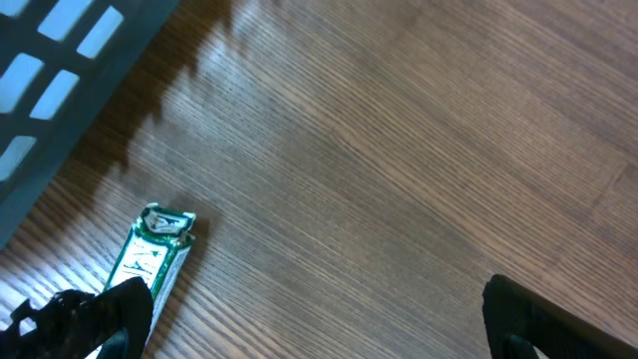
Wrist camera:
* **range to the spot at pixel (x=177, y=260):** 181 mm
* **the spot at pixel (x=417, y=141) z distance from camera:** 206 mm
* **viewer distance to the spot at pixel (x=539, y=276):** 205 mm
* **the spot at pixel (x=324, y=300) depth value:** 205 mm
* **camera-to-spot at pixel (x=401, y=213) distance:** 205 mm
